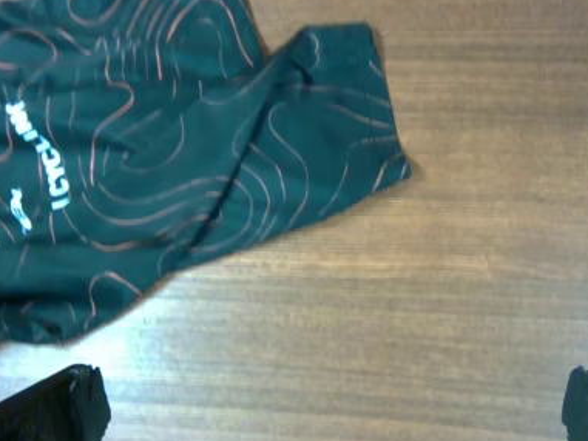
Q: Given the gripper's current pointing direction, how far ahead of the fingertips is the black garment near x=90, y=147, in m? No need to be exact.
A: 0.26
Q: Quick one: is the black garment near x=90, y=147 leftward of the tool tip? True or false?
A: true
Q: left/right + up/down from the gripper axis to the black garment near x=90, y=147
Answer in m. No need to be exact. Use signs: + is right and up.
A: -0.17, -0.04
